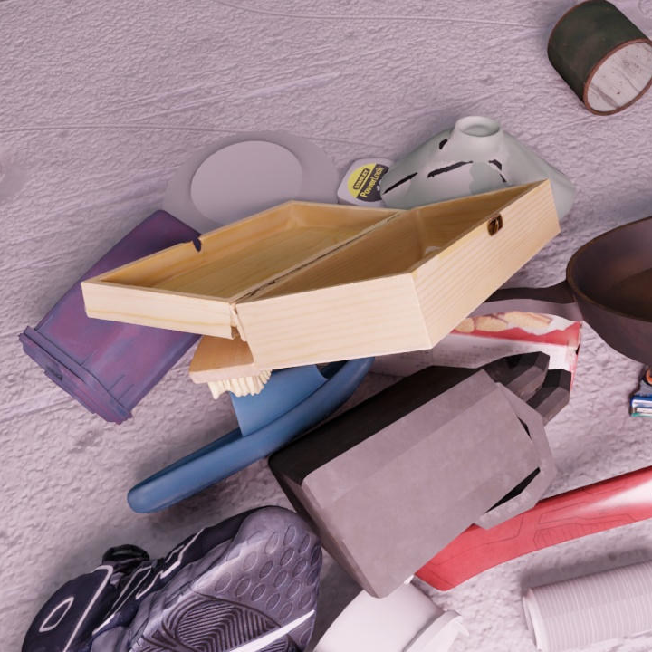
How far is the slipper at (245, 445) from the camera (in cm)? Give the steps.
Edge pixels: (128, 504), (372, 358)
Real size parallel to the image plane ≈ 21.4 cm
Apparent size = √((372 − 128)² + (504 − 358)²) = 284 px
Focal length ≈ 830 px
Depth = focal length × real size / apparent size = 830 × 21.4 / 284 = 62.5 cm
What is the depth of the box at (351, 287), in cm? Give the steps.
Edge pixels: (83, 290), (559, 230)
Real size parallel to the image plane ≈ 34.2 cm
Apparent size = √((559 − 83)² + (290 − 230)²) = 480 px
Depth = focal length × real size / apparent size = 830 × 34.2 / 480 = 59.1 cm
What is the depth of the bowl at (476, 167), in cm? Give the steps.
Edge pixels: (380, 180), (576, 192)
Real size parallel to the image plane ≈ 17.3 cm
Apparent size = √((576 − 380)² + (192 − 180)²) = 196 px
Depth = focal length × real size / apparent size = 830 × 17.3 / 196 = 73.3 cm
